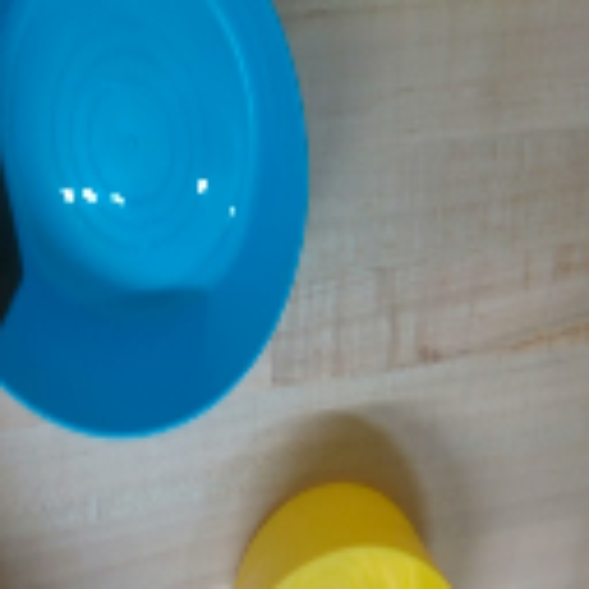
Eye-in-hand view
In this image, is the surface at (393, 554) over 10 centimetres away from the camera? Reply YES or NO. YES
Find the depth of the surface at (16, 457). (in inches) 9.0 inches
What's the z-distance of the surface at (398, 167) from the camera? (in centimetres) 22.5 centimetres
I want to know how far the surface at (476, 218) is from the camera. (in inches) 9.2 inches
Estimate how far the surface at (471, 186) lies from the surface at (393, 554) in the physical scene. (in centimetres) 11.3 centimetres
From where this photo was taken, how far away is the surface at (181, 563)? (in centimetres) 25.5 centimetres
